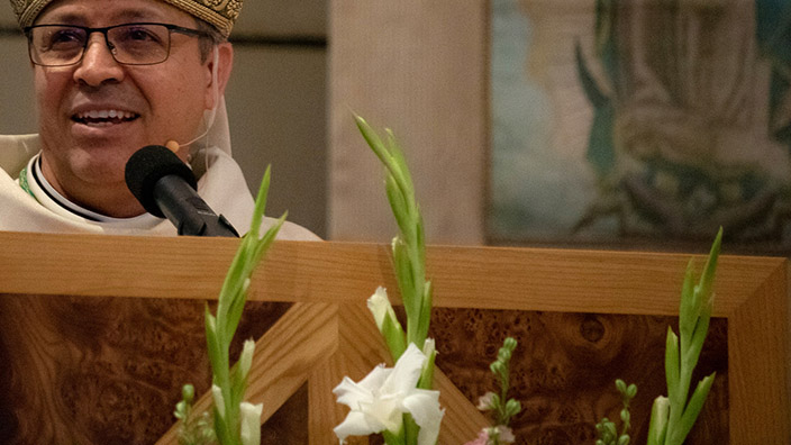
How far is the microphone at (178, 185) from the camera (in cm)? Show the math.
Opposite edges: (127, 161), (239, 236)
Actual size across the view ≈ 10.2 cm
Size in the image = √((239 - 127)² + (236 - 161)²) = 135 px
Focal length ≈ 5930 px
Depth = focal length · actual size / size in the image = 5930 · 10.2 / 135 = 448.0 cm
